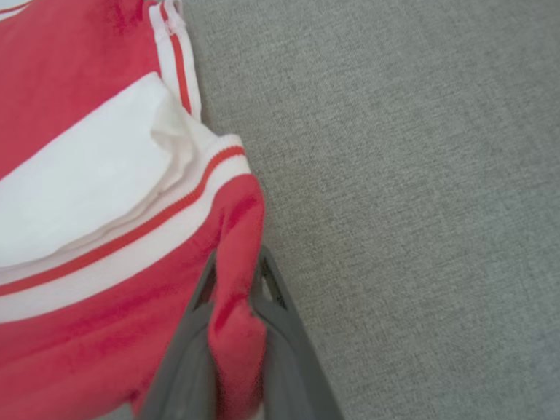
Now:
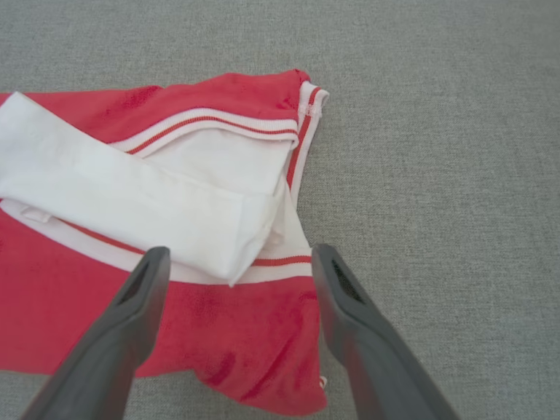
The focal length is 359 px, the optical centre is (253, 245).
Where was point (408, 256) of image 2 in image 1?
[326, 191]
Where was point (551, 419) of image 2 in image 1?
[552, 330]
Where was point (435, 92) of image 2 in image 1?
out of view
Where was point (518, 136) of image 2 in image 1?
[418, 0]
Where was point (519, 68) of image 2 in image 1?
out of view
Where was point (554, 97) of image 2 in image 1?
out of view
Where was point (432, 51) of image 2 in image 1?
out of view
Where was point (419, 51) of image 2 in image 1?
out of view
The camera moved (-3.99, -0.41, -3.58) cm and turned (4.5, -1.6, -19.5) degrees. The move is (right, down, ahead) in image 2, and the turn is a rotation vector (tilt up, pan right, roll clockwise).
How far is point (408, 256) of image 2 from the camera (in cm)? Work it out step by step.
Same point in image 1: (326, 191)
Lens distortion: small
Corrected for the turn = (326, 191) rotated by (-4.5, 1.6, 19.5) degrees = (345, 248)
Shift in x = 345 - 408 = -63 px
Pixels from centre = 345 - 253 = 92 px
Depth = (focal length * move right - pixels from centre * move ahead) / shift = (359 * (-3.99) - 92 * (-3.58)) / (-63) = (-1432.41 - (-329.36)) / (-63) = -1103.05 / (-63) = 17.5 cm
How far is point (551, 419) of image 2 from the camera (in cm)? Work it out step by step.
Same point in image 1: (552, 330)
Lens distortion: too large to triangulate
Depth by eye ≈ 14.7 cm
